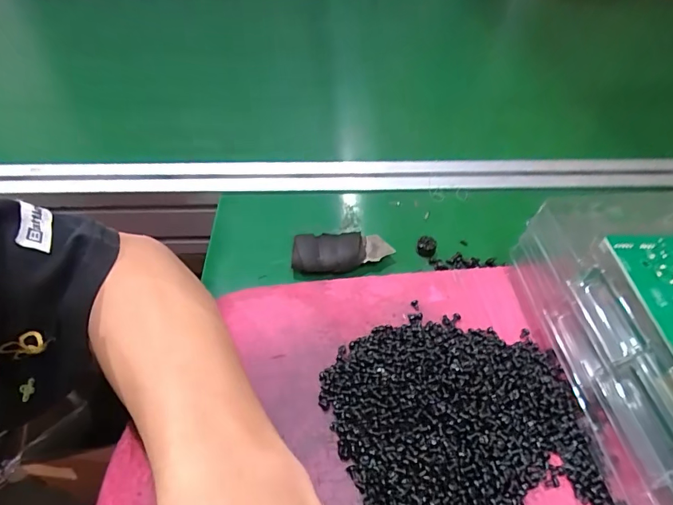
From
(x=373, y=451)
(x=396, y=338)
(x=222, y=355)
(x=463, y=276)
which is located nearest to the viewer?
(x=222, y=355)

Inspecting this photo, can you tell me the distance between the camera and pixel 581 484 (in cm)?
21.9

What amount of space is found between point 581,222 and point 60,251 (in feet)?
1.073

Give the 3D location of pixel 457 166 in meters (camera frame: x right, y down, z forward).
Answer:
(0.112, -0.079, 0.402)

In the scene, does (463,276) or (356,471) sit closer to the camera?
(356,471)

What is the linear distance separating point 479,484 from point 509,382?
55 millimetres

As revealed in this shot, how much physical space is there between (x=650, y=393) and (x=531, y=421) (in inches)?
2.23

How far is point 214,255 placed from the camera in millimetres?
323

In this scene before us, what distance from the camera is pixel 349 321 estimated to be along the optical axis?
280mm

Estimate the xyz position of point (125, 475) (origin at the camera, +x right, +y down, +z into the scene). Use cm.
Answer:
(-10.8, 11.4, 22.2)

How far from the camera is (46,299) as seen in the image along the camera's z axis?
0.773 ft

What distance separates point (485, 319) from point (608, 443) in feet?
0.297

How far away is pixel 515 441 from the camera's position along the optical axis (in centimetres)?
22.6

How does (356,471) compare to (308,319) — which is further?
(308,319)

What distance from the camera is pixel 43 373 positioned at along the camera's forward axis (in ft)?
0.918

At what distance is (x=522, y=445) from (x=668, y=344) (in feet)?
0.282

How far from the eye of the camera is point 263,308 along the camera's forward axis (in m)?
0.287

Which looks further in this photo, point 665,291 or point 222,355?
point 665,291

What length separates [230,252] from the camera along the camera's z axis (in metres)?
0.325

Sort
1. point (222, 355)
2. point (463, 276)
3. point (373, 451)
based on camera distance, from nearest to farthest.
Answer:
point (222, 355) → point (373, 451) → point (463, 276)

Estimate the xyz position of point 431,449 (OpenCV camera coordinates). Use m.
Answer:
(0.047, 0.097, 0.215)

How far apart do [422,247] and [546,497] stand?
0.567 ft

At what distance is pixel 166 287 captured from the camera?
0.796 ft
